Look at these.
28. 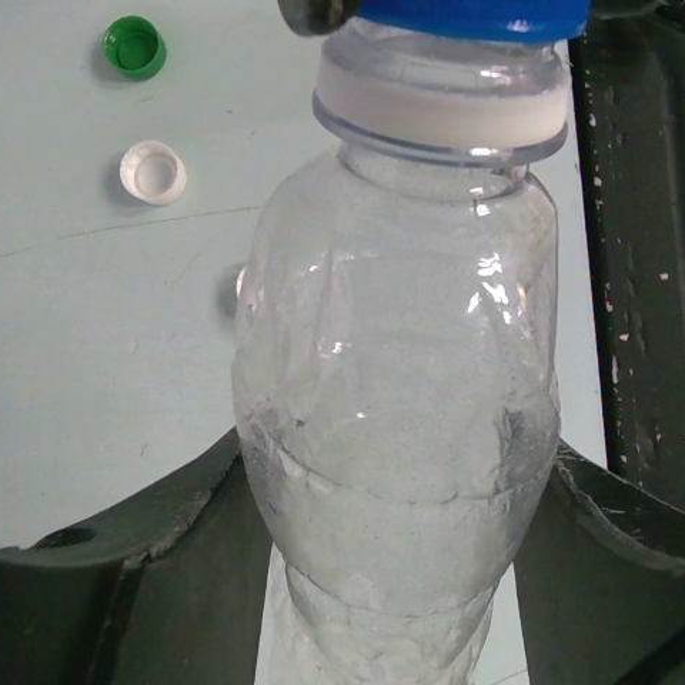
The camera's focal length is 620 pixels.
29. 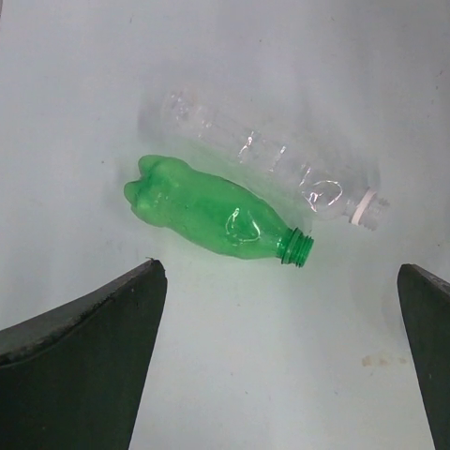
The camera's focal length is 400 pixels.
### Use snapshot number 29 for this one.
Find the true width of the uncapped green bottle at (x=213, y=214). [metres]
0.058m

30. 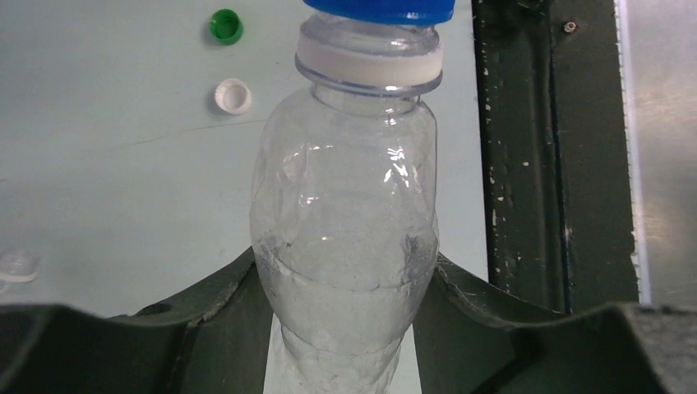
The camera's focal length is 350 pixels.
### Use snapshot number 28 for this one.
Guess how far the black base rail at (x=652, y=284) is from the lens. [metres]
0.322m

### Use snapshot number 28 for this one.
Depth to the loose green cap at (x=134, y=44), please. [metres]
0.327m

